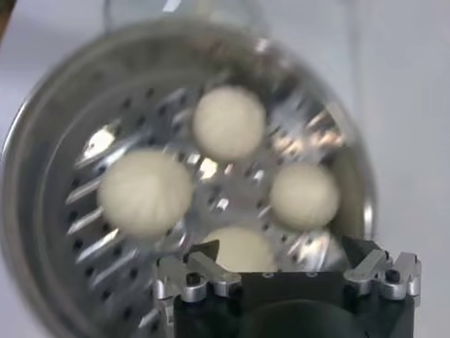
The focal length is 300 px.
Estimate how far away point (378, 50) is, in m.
0.617
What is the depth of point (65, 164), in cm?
25.5
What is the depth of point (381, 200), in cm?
53.9
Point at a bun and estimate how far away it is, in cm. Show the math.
Location: (146, 192)
Opposite edges: (112, 224), (179, 163)
Size in the image = sqrt((179 - 112)**2 + (224 - 163)**2) = 91 px
Physical size ~ 7.1 cm
Distance from the camera = focal length * physical size / size in the image = 300 * 7.1 / 91 = 23.4 cm
